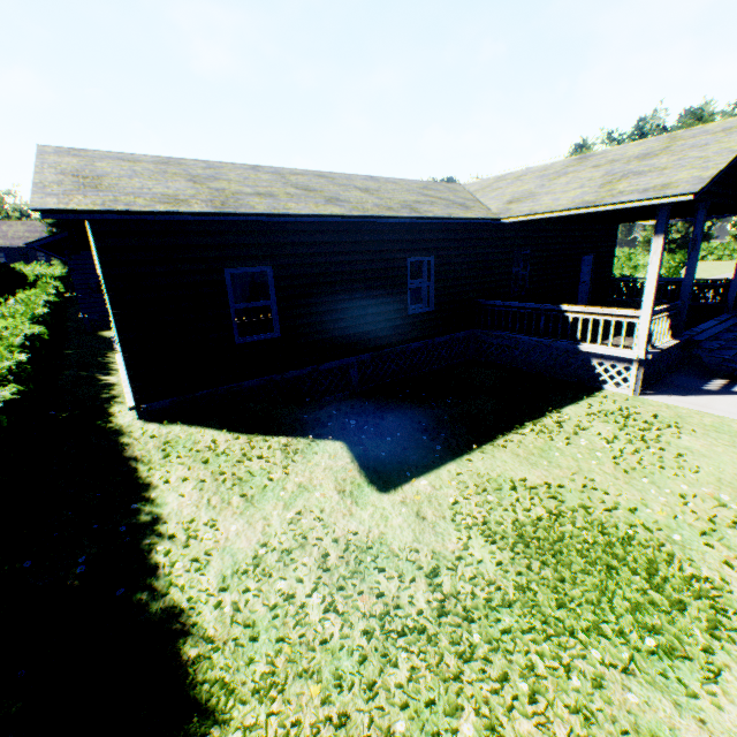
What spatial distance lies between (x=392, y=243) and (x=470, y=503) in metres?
7.05

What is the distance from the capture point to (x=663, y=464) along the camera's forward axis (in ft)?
20.4

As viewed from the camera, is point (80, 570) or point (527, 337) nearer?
point (80, 570)

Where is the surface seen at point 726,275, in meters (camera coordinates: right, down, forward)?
(35.51, -9.21, 36.59)

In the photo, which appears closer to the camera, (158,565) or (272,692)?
(272,692)

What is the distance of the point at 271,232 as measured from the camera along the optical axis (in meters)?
8.02

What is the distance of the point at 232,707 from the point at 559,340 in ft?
34.0

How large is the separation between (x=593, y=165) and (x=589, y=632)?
42.3 ft

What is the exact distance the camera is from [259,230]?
788 cm

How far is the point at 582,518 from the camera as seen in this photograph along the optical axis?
5.10m

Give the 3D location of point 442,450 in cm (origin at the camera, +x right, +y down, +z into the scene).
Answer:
(138, 153, 684)

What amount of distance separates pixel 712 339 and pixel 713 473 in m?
7.21

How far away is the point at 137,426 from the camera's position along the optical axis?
7172mm

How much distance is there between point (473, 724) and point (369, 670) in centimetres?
94

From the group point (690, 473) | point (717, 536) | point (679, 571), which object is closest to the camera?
point (679, 571)

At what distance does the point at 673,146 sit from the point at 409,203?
24.0 ft

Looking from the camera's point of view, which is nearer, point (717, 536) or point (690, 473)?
point (717, 536)

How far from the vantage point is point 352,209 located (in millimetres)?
8156

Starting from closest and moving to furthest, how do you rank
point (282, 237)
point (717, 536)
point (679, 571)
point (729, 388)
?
point (679, 571) → point (717, 536) → point (282, 237) → point (729, 388)

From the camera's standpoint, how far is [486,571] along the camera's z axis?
4.32 meters

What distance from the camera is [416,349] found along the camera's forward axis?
1139 cm

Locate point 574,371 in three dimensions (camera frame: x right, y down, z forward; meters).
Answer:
(6.20, 0.09, 11.12)

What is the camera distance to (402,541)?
15.8 feet
